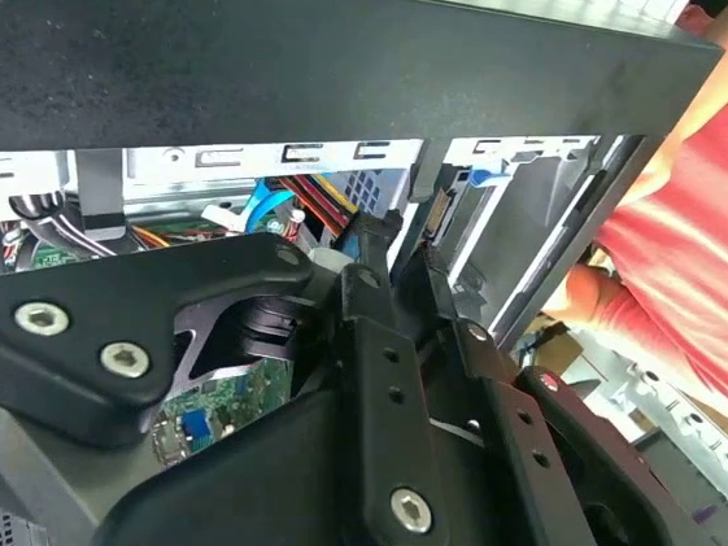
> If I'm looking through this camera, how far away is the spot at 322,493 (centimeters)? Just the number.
7.1
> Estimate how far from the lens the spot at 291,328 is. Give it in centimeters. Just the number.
11.5
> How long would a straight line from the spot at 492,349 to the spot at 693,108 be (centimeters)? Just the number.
51.8
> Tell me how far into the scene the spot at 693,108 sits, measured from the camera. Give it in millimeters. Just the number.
512
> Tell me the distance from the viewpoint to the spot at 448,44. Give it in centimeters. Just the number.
12.9
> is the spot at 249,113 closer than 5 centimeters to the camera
no
